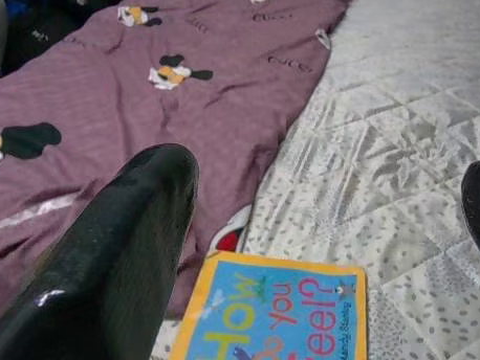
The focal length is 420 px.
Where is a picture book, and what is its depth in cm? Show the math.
Location: (269, 331)
Endpoints: (183, 322), (366, 322)
Apparent span = 366 − 183 = 183 px
Actual span ≈ 19.1 cm
Distance from the camera = focal length × actual span / apparent span = 420 × 19.1 / 183 = 43.8 cm
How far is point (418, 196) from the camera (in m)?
0.604
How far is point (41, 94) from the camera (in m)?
0.810
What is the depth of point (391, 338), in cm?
44.0
